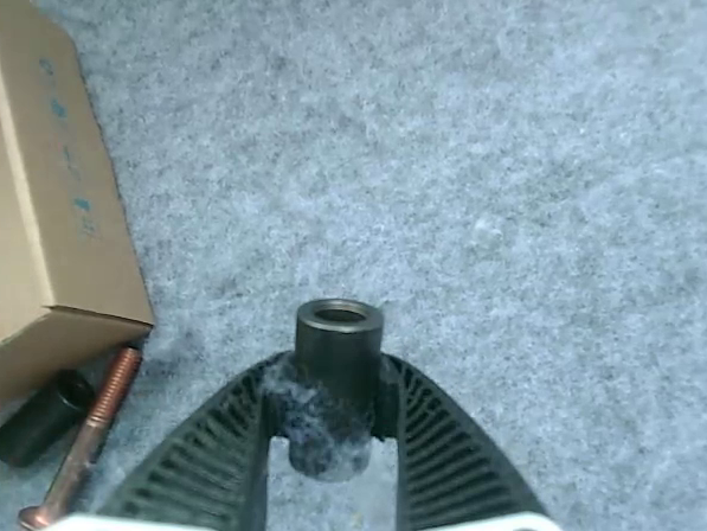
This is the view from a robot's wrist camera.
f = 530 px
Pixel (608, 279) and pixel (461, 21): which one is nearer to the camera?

Pixel (608, 279)

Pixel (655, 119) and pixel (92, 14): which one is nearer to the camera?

Pixel (655, 119)

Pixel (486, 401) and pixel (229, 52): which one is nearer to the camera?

Pixel (486, 401)

